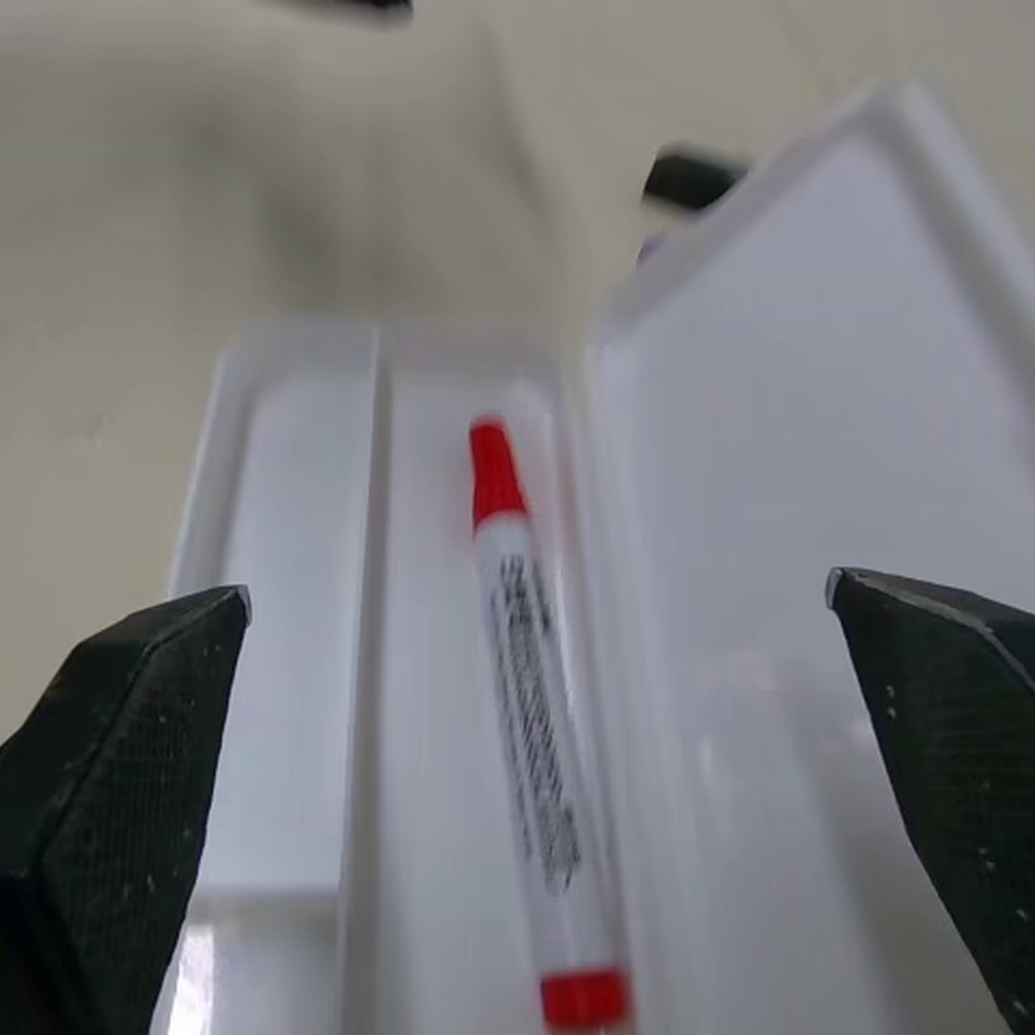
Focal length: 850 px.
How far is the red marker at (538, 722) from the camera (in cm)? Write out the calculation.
Actual size ≈ 1.4 cm
Endpoints: (500, 729), (568, 718)
Size in pixels = √((568 - 500)² + (729 - 718)²) = 69 px
Depth = focal length × actual size / size in pixels = 850 × 1.4 / 69 = 17.2 cm
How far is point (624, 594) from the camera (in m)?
0.183
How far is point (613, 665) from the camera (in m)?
0.175
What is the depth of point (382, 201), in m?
0.281
